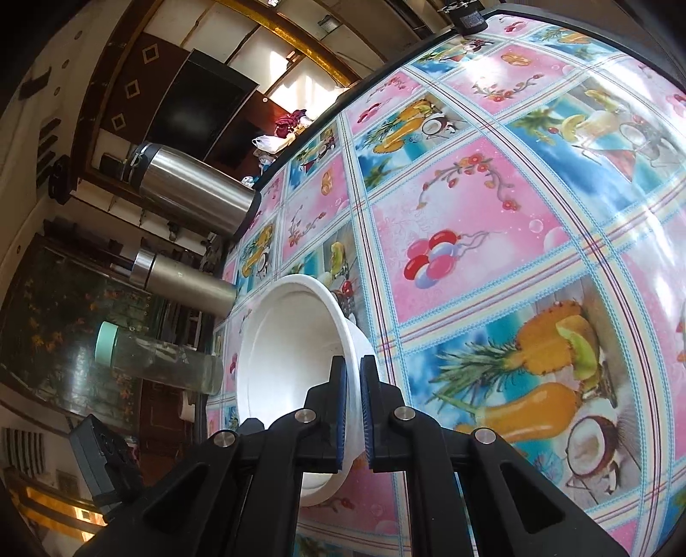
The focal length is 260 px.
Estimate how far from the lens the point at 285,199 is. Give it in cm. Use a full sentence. Seen from the camera, the point at 285,199 lies at a depth of 41.1 cm.
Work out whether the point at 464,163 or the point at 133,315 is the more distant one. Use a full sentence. Comparing the point at 464,163 with the point at 133,315, the object at greater depth is the point at 133,315.
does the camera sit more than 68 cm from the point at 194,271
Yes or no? no
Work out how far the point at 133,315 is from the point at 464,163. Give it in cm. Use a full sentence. The direct distance between the point at 133,315 and the point at 464,163 works out to 353.5 cm.
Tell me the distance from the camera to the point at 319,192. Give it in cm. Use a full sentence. The point at 319,192 sits 32.9 cm from the camera.
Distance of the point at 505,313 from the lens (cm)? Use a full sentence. The point at 505,313 sits 12.8 cm from the camera.
